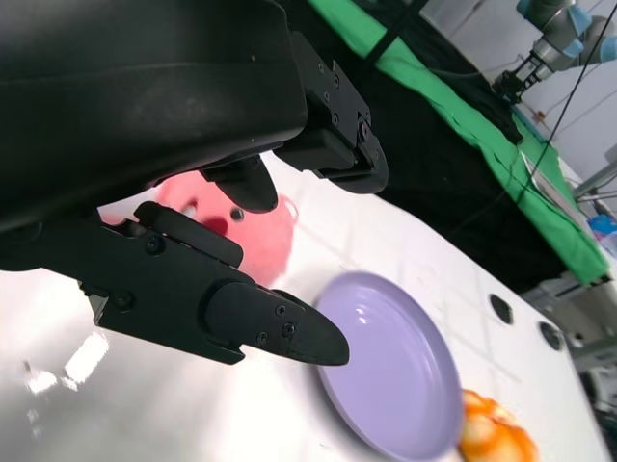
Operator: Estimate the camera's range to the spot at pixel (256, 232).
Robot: In this image, the depth of the spot at pixel (256, 232) is roughly 29.3cm.
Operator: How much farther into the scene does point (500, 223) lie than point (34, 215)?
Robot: The distance from the camera to point (500, 223) exceeds that to point (34, 215) by 86.3cm.
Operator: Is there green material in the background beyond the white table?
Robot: Yes, a strip of green material runs across the background.
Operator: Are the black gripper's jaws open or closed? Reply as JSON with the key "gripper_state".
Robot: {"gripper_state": "open"}
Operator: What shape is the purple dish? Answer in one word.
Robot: Round
